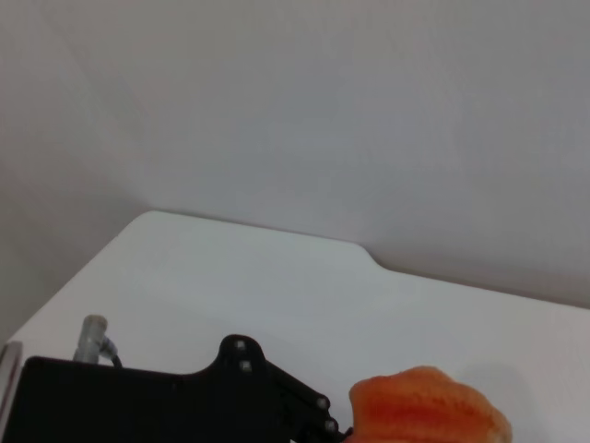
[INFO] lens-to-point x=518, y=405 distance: 343 mm
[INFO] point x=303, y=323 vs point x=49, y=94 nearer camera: Point x=303, y=323
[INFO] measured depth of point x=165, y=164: 611 mm
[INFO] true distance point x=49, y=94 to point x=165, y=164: 151 mm
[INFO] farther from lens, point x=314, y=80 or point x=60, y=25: Point x=60, y=25
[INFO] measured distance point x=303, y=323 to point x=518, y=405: 190 mm
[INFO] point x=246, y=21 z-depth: 388 mm
